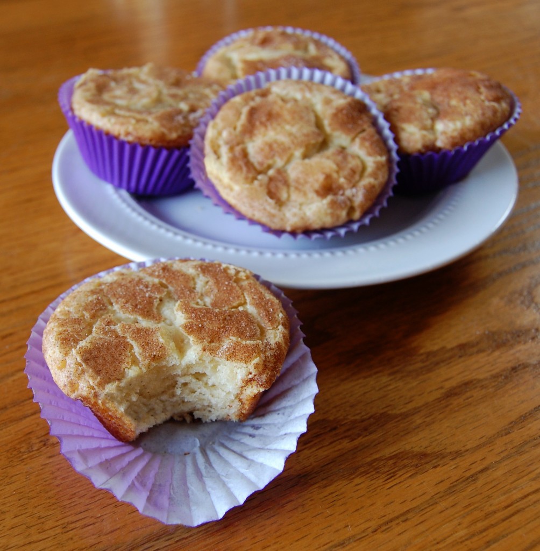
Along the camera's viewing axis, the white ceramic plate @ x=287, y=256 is 32.3 cm out.
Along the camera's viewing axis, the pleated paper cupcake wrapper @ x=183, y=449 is 27.2 cm out.
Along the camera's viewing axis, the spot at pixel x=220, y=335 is 27.2 cm out.
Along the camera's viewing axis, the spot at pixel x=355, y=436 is 27.6 cm out.
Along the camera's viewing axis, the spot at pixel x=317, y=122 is 35.0 cm out.
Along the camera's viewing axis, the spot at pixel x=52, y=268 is 33.6 cm out.
